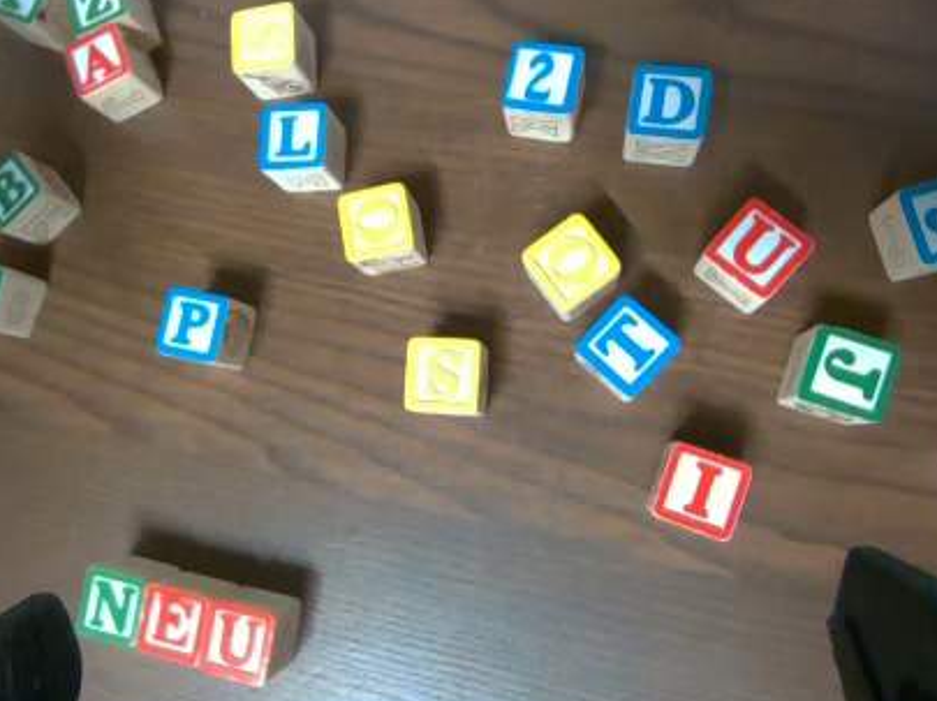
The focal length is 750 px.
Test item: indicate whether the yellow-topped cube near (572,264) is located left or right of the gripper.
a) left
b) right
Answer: b
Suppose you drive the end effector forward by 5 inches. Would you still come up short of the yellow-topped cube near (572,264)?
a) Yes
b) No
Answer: a
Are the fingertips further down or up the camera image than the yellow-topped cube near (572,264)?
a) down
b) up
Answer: a
